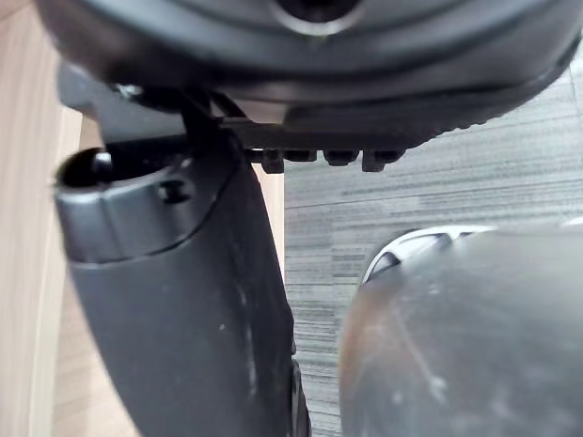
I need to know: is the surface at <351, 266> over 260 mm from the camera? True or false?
True
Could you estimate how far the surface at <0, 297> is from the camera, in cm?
31.2 cm
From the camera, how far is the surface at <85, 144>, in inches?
11.3 in
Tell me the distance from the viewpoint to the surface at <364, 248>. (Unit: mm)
598 mm
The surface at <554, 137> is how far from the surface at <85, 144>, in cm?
69.9 cm
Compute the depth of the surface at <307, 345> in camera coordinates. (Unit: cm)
62.6 cm
